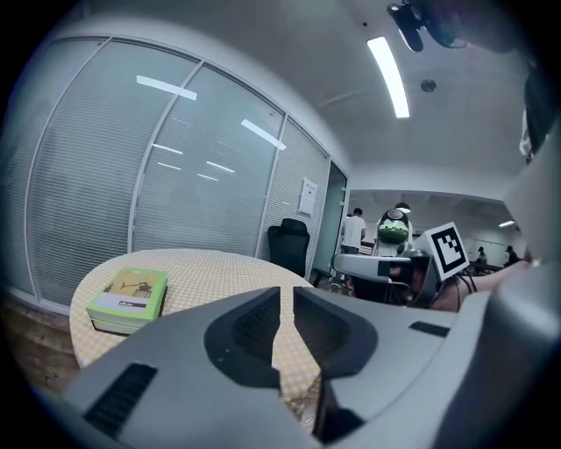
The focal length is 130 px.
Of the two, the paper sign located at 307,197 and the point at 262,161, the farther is the paper sign located at 307,197.
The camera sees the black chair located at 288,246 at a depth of 1.40m.
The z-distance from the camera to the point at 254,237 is 1.32m.
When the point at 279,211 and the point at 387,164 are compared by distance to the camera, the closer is the point at 279,211.
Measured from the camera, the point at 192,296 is 0.36m away.
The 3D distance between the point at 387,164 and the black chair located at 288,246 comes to 2.72m.
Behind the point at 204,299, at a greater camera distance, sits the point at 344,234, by 2.37m.
